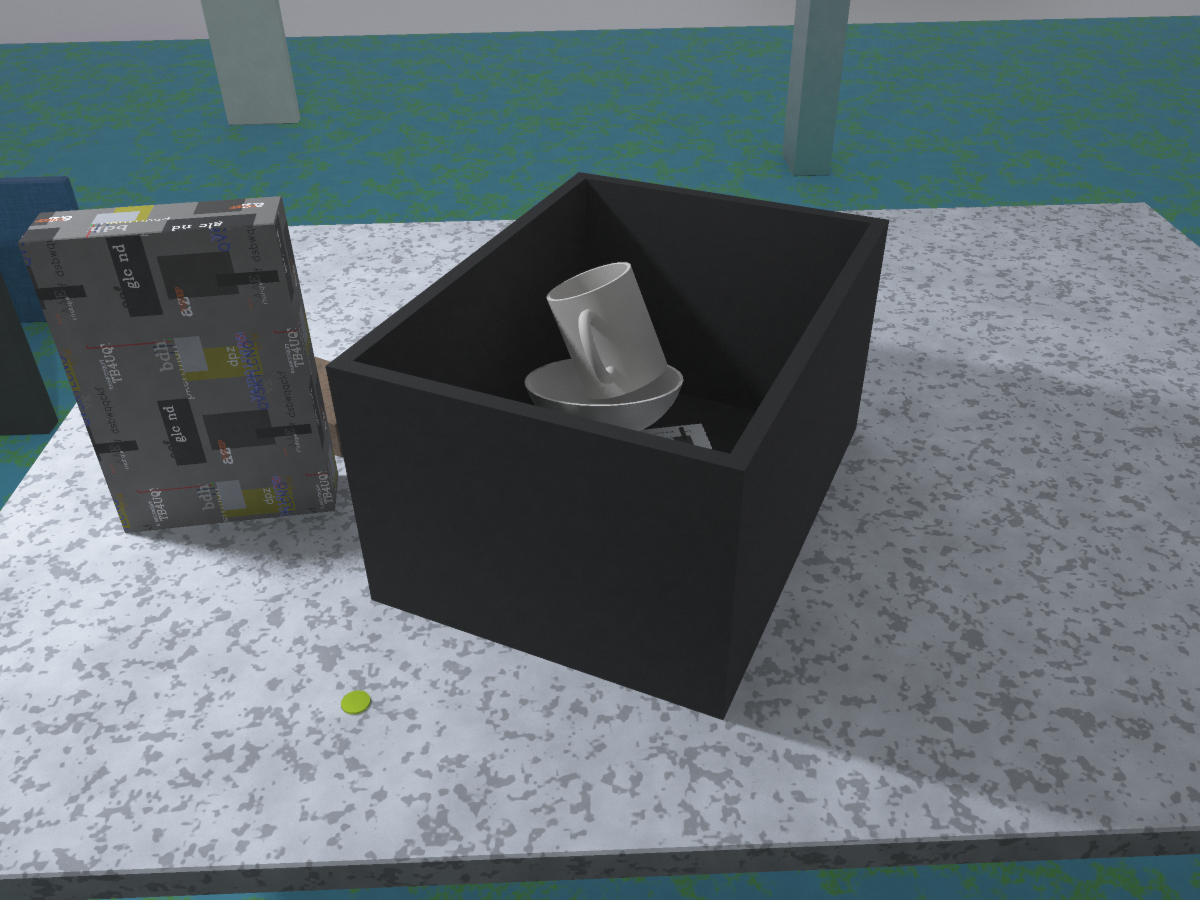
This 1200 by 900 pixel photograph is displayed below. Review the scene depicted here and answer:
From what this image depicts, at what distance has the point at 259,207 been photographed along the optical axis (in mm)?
787

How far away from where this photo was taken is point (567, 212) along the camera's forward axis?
0.962 metres

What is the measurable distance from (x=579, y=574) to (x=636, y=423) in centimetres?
18.0

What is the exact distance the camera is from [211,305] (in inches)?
31.16

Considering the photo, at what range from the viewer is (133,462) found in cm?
86.1

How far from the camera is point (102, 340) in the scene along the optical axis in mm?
794

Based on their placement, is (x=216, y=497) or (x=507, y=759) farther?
(x=216, y=497)

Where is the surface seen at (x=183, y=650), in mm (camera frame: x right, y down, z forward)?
(-320, 154, 786)

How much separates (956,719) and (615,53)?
4.335 metres

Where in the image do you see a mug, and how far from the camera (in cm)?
(607, 331), 84.6 cm

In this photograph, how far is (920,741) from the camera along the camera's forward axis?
70.6 cm

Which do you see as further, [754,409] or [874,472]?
[754,409]

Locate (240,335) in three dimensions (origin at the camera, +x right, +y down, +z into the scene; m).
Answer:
(-0.285, -0.091, 0.809)

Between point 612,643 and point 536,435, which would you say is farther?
point 612,643

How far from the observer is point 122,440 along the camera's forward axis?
33.36 inches

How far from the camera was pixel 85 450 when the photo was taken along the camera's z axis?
1006mm

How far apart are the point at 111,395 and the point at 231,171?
288.5 centimetres

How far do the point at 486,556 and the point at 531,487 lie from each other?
8.6cm
